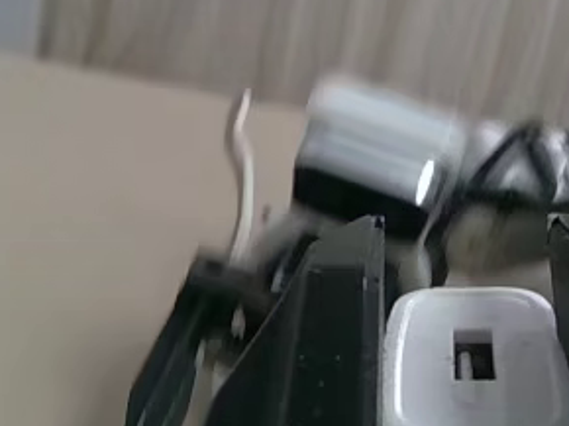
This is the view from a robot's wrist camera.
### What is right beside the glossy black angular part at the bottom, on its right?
A white rounded block with a square hole

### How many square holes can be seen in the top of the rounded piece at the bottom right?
One

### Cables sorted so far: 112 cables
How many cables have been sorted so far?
112 cables

### Please report the distance between the lens and the spot at [462, 338].
9.1 centimetres.

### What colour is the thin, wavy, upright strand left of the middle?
White

### Find the distance between the spot located at [479, 391] and the camera.
8.3 centimetres.

